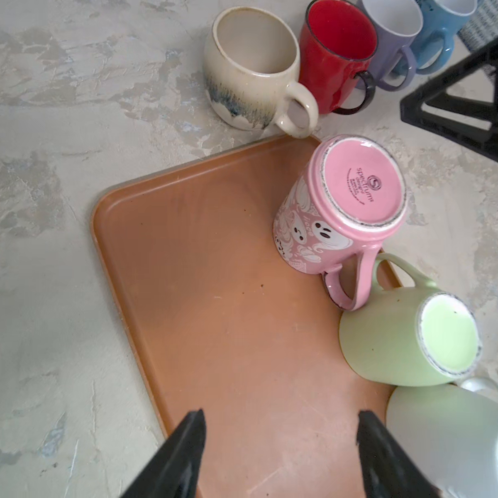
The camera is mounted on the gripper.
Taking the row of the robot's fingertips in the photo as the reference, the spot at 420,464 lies below it.
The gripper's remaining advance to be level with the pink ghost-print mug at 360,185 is 0.148 m.
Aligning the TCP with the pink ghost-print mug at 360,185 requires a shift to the right.
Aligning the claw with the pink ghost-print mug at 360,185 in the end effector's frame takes 0.063 m to the right and 0.027 m up.
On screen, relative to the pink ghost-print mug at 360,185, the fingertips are lower.
